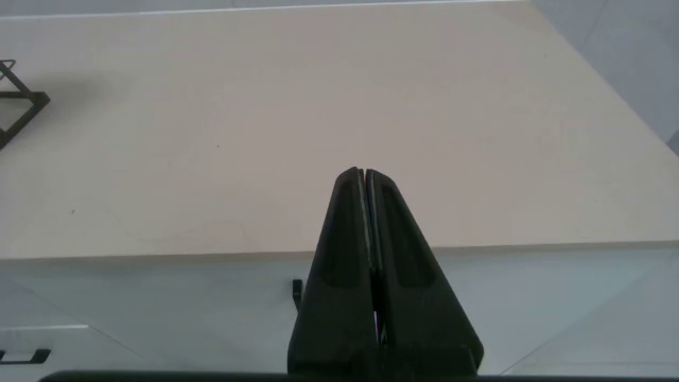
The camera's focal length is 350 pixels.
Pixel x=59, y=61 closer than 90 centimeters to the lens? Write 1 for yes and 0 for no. 1
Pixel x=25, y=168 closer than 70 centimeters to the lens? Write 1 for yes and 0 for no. 1
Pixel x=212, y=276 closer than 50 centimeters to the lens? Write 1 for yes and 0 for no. 1
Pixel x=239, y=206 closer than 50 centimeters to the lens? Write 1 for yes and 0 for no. 1
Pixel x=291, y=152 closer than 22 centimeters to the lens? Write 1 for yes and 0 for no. 0
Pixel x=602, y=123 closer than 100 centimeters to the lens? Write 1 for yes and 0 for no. 1
